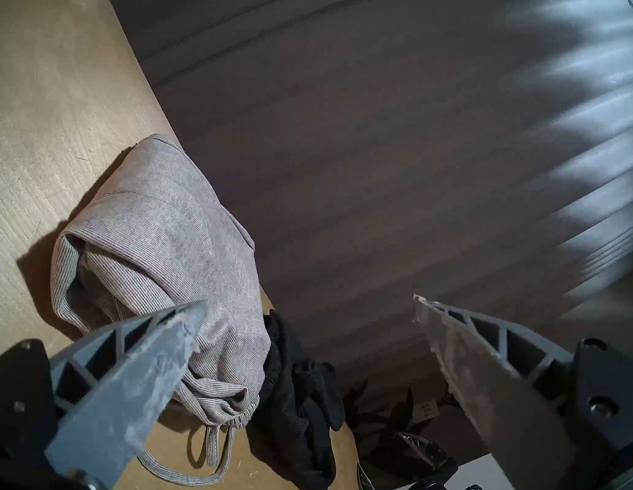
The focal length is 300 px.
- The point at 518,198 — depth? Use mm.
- ~1194 millimeters
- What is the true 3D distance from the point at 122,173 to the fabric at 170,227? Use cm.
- ~7.5 centimeters
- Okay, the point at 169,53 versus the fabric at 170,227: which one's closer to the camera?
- the fabric at 170,227
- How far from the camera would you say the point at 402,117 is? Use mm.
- ~975 millimeters
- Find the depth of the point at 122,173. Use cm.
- ~22.8 centimeters
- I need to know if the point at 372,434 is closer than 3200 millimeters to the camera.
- yes
